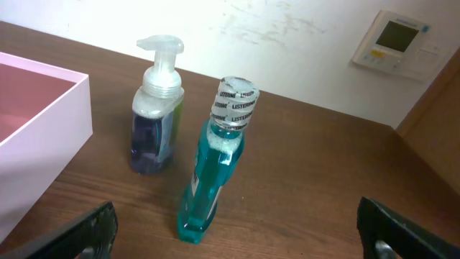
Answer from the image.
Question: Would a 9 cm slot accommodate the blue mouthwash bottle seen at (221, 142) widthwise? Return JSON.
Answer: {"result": true}

